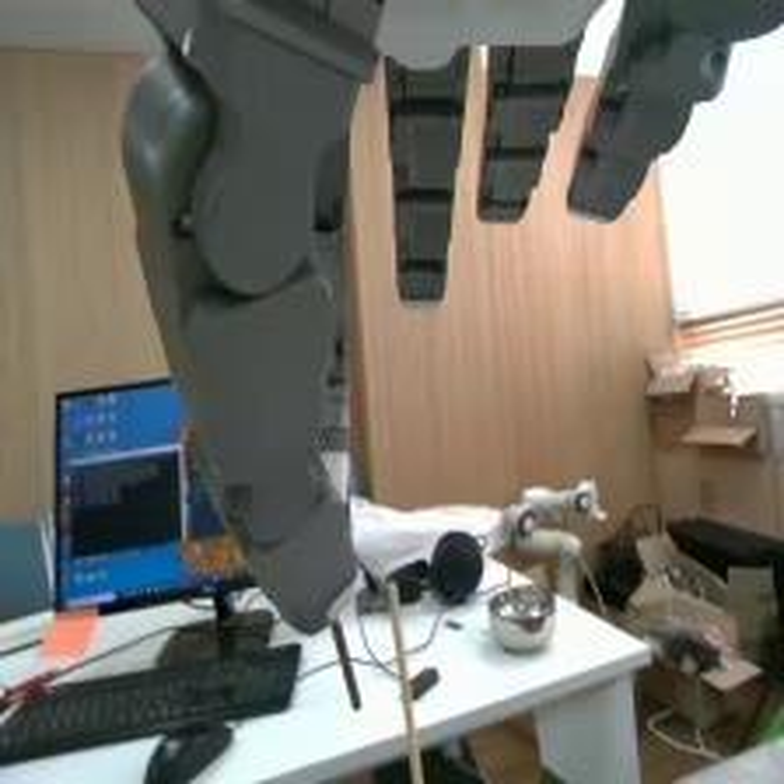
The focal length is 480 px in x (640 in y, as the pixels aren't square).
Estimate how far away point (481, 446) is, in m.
2.737
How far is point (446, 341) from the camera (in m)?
2.716
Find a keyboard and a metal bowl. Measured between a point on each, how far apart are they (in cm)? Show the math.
Keyboard: pixel (68, 715), depth ≈ 71.6 cm
Metal bowl: pixel (519, 617), depth ≈ 75.0 cm
Difference in the image plane ≈ 69.4 cm
Depth difference = 75.0 - 71.6 = 3.4 cm
Distance = √(difference in the image plane² + depth difference²) = √(69.4² + 3.4²) = 69.5 cm
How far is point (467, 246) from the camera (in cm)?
280.5
